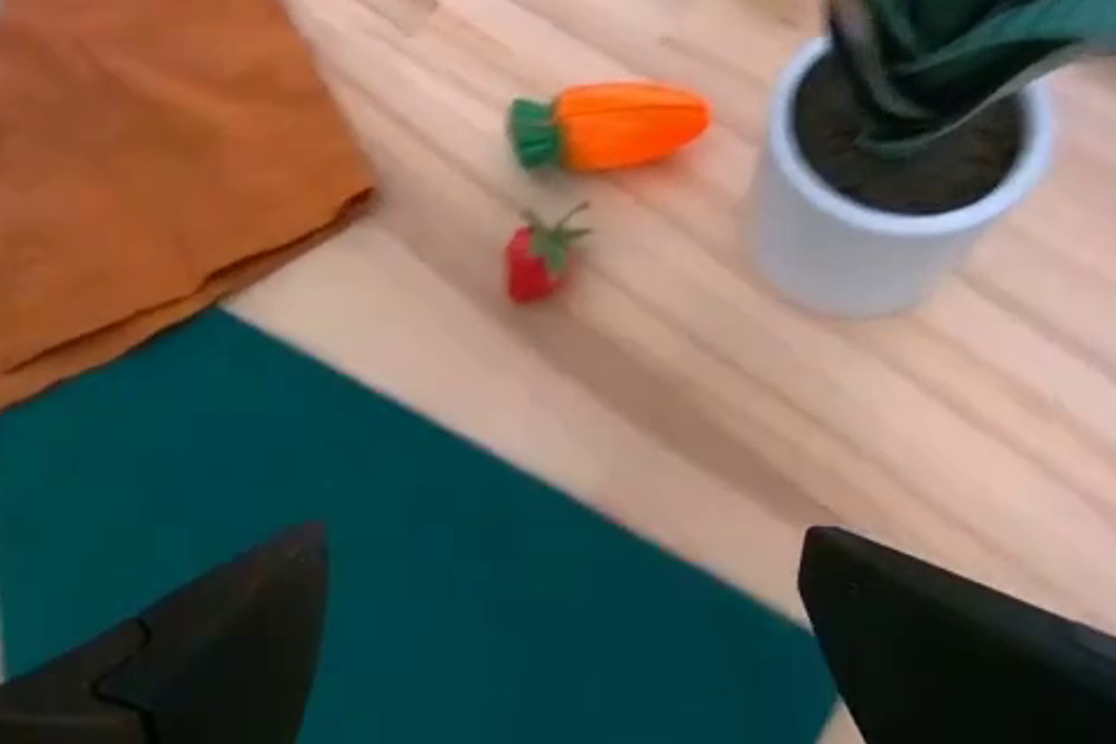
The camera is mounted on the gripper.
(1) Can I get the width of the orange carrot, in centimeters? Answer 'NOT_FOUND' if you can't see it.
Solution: 4
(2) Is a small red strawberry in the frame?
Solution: Yes
